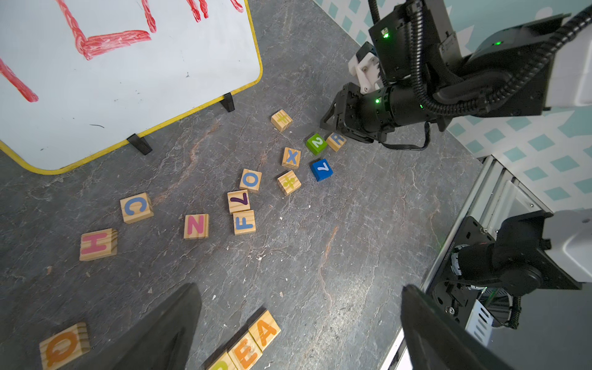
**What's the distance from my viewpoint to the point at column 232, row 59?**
35.6 cm

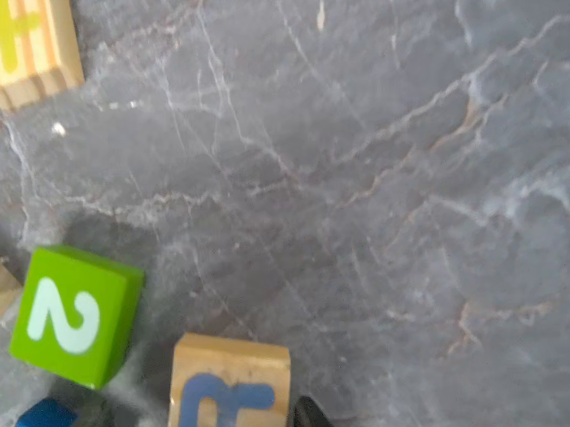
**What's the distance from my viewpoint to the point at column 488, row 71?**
11.3 cm

